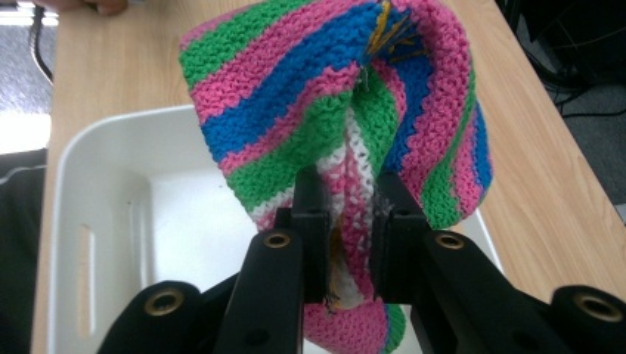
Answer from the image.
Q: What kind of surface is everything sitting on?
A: a light wood tabletop
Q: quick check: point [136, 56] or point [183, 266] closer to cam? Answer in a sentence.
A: Between point [183, 266] and point [136, 56], the nearer to the camera turns out to be point [183, 266].
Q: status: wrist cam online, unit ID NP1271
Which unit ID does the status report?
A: The unit ID is NP1271.
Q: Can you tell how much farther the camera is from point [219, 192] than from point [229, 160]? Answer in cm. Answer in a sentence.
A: Along the viewing axis, point [219, 192] lies beyond point [229, 160] by 20.3 centimeters.
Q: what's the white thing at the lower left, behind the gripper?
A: a plastic bin
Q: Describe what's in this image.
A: A black two-fingered gripper is holding a striped pink, green, blue and white knitted cloth over a white plastic bin on a wooden table.
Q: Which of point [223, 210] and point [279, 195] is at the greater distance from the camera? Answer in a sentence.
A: Of point [223, 210] and point [279, 195], the more remote from the camera is point [223, 210].
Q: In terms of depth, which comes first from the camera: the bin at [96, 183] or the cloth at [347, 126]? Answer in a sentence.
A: Of the cloth at [347, 126] and the bin at [96, 183], the one nearer the lens is the cloth.
